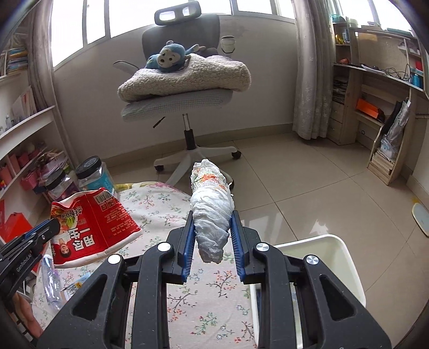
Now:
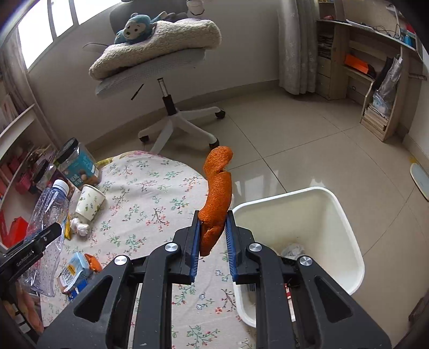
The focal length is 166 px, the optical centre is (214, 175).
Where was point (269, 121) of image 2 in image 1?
[282, 166]
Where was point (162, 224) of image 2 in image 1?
hidden
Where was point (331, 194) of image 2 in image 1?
[340, 240]
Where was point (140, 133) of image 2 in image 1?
[156, 161]
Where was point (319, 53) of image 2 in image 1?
[334, 98]
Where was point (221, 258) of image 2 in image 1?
[242, 295]
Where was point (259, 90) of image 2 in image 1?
[274, 133]
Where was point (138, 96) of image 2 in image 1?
[158, 124]
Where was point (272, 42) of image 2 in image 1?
[290, 85]
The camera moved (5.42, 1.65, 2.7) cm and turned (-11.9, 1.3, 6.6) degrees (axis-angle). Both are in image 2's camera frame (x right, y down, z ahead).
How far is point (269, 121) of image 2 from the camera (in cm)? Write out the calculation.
In image 1: (282, 166)
Lens distortion: too large to triangulate
Depth ~ 94.3 cm
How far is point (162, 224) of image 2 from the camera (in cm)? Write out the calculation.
In image 1: hidden, so can't triangulate
Depth ~ 30.7 cm
